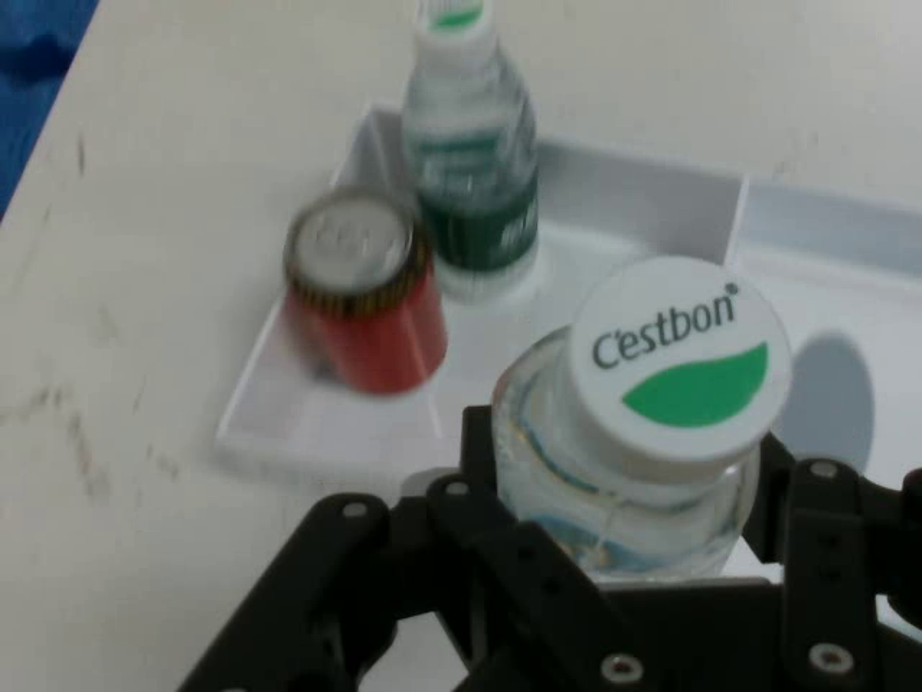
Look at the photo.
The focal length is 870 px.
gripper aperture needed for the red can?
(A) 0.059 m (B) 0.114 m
A
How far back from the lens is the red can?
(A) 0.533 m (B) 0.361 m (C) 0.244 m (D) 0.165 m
B
